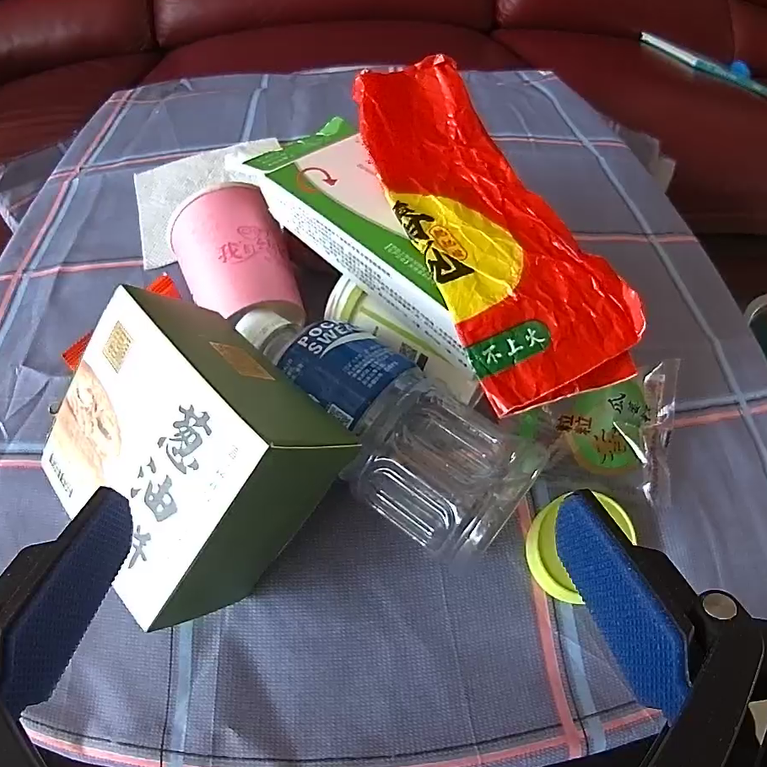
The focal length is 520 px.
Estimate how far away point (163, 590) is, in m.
0.161
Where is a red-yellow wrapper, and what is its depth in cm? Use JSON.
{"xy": [483, 226], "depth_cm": 21.8}
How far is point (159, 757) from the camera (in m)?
0.159
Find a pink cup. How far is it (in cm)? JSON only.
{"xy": [234, 256], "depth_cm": 26.8}
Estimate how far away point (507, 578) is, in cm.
21.5
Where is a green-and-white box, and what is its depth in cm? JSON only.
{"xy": [196, 454], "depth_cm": 15.9}
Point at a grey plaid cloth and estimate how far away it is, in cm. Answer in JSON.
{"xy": [356, 648], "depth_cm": 19.8}
